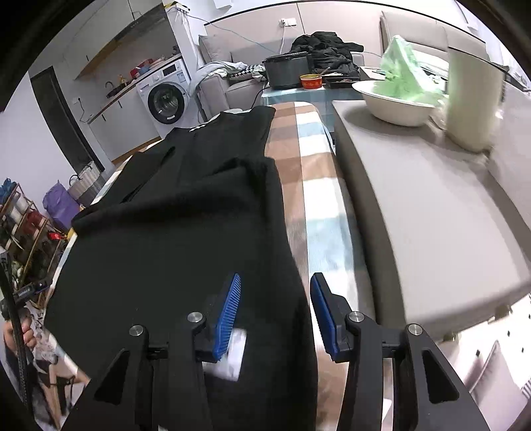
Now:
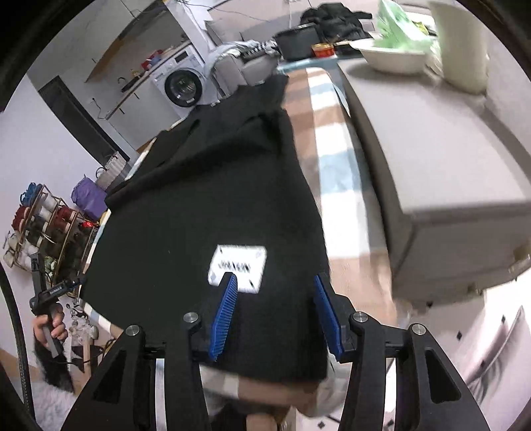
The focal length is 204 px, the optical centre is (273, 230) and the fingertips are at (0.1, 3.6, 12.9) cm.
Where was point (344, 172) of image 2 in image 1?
[335, 246]
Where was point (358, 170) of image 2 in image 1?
[351, 244]
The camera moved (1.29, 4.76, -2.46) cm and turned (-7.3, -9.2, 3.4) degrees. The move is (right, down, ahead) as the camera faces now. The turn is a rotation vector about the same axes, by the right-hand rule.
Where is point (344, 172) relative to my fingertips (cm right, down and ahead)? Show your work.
Same point in image 1: (335, 246)
Lens distortion: too large to triangulate
Estimated depth ~ 19.8 cm
Right of the camera ~ 7.5 cm
Down from the camera ~ -6.0 cm
From the fingertips = (right, down, depth) - fingertips = (7.5, -6.0, 19.8) - (0.1, 3.6, 12.9) = (7.4, -9.6, 6.9) cm
Between the fingers? no
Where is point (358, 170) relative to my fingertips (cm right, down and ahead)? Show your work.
Same point in image 1: (351, 244)
Lens distortion: too large to triangulate
Estimated depth ~ 19.2 cm
Right of the camera ~ 8.9 cm
Down from the camera ~ -6.2 cm
From the fingertips = (right, down, depth) - fingertips = (8.9, -6.2, 19.2) - (0.1, 3.6, 12.9) = (8.8, -9.8, 6.3) cm
Between the fingers? no
